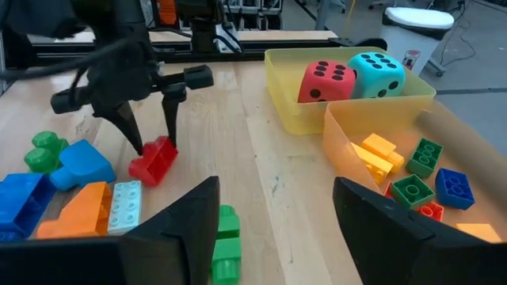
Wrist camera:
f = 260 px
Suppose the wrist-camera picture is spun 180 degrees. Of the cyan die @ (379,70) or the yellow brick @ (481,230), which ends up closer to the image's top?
the yellow brick

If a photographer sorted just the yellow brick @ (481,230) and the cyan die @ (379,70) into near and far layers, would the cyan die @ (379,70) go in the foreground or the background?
the background

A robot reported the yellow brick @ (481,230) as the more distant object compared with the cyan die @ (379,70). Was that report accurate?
no

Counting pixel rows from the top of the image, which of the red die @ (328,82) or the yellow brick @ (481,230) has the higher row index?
the yellow brick

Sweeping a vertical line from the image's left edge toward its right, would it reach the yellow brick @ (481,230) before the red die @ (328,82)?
no

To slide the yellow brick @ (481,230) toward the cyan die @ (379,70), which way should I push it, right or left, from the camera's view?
left

